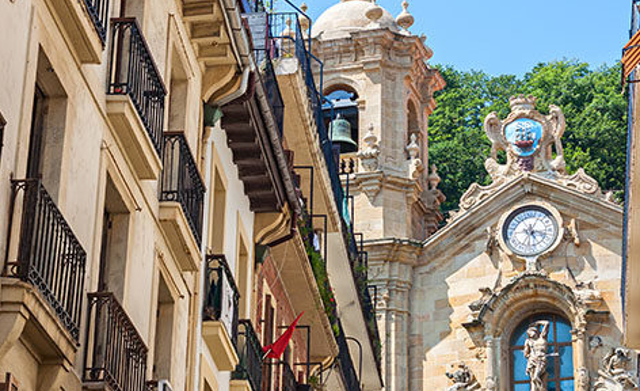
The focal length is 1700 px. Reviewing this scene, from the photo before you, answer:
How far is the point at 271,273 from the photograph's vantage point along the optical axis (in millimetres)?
25732

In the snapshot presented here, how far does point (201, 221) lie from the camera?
1962 cm

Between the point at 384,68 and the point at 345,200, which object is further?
the point at 384,68

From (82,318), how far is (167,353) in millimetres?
3752

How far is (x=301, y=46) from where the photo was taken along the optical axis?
2612 cm

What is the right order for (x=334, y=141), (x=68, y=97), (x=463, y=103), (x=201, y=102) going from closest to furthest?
(x=68, y=97) < (x=201, y=102) < (x=334, y=141) < (x=463, y=103)

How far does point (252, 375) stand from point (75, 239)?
8682 millimetres

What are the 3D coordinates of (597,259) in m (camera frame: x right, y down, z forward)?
(7.65, 1.78, 46.85)

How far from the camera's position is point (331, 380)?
30000 mm

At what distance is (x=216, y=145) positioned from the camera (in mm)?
21326

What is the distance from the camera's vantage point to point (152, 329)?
17.6 metres

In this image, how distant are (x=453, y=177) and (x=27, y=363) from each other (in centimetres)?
5427

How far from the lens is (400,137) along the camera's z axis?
167 ft

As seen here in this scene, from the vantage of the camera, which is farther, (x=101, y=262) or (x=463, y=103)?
(x=463, y=103)

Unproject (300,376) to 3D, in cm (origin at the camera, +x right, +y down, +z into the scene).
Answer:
(-32, 294, 2767)

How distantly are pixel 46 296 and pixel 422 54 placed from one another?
4021cm

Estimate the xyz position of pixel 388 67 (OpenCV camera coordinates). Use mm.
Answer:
(2076, -3884, 51399)

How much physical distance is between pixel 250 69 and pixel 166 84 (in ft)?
7.35

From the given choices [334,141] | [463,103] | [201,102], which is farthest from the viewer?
[463,103]

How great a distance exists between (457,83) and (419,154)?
24.1 metres

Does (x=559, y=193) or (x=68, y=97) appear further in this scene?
(x=559, y=193)

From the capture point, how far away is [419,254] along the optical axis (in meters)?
48.8

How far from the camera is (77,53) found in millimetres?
14926
